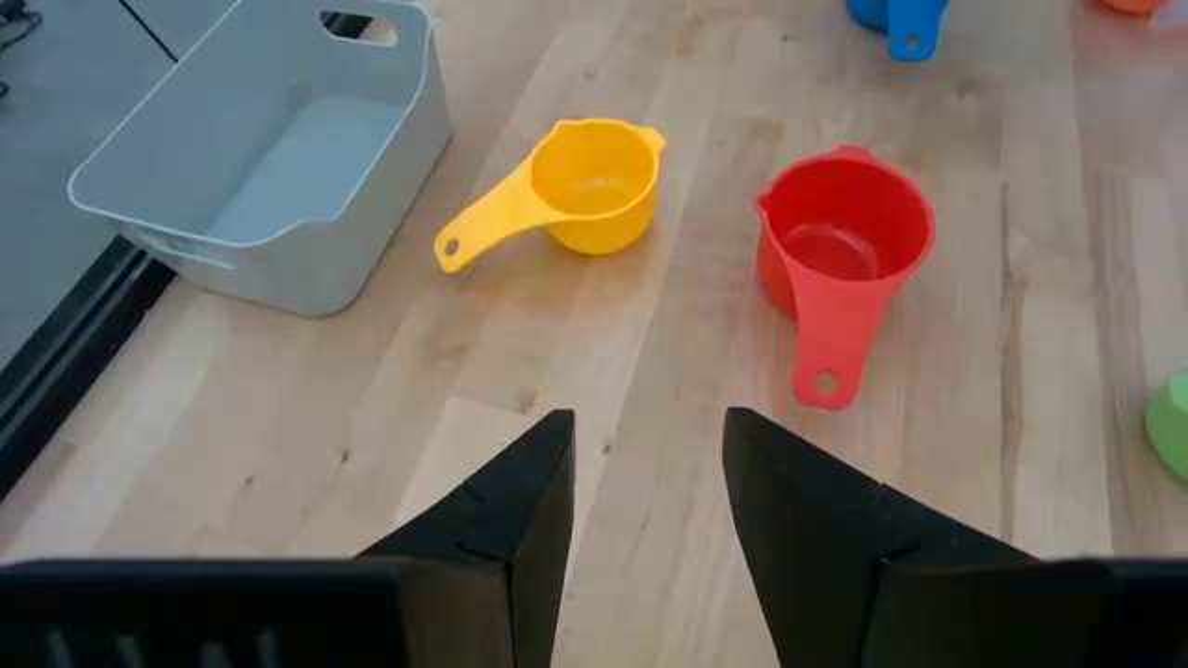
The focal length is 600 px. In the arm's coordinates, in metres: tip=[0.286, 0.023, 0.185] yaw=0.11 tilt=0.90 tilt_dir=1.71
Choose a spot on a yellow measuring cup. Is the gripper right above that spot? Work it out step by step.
Yellow measuring cup: pixel (580, 188)
Spot straight below the gripper: (639, 603)
Offset right in the picture ≈ -0.030 m
Offset up in the picture ≈ 0.240 m
Picture right, in the arm's axes = (cos(yaw), sin(yaw)) = (cos(0.11), sin(0.11)) = (0.994, 0.110)
Picture up, in the arm's axes = (-sin(yaw), cos(yaw)) = (-0.110, 0.994)
Move = offset right × picture right + offset up × picture up = -0.030 × (0.994, 0.110) + 0.240 × (-0.110, 0.994) = (-0.056, 0.235) m
Goal = tip + move = (0.286, 0.023) + (-0.056, 0.235) = (0.230, 0.258) m
Distance to move = √((-0.056)² + 0.235²) = 0.242 m
Lined up (within 0.02 m)? 0.242 ≥ 0.02, so no
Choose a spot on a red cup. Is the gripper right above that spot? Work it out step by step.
Red cup: pixel (843, 206)
Spot straight below the gripper: (639, 603)
Offset right in the picture ≈ 0.122 m
Offset up in the picture ≈ 0.202 m
Picture right, in the arm's axes = (cos(yaw), sin(yaw)) = (cos(0.11), sin(0.11)) = (0.994, 0.110)
Picture up, in the arm's axes = (-sin(yaw), cos(yaw)) = (-0.110, 0.994)
Move = offset right × picture right + offset up × picture up = 0.122 × (0.994, 0.110) + 0.202 × (-0.110, 0.994) = (0.099, 0.214) m
Goal = tip + move = (0.286, 0.023) + (0.099, 0.214) = (0.385, 0.237) m
Distance to move = √(0.099² + 0.214²) = 0.236 m
Lined up (within 0.02 m)? 0.236 ≥ 0.02, so no
